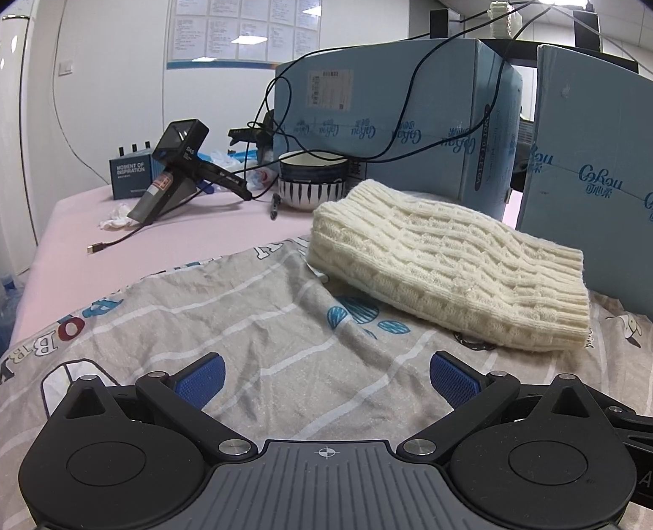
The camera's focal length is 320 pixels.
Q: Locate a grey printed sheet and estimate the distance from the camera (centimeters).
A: (243, 321), 21.0 cm
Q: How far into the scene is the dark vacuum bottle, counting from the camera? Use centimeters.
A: not in the image
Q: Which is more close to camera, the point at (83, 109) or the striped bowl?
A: the striped bowl
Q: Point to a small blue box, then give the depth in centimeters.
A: (131, 176), 67.2 cm
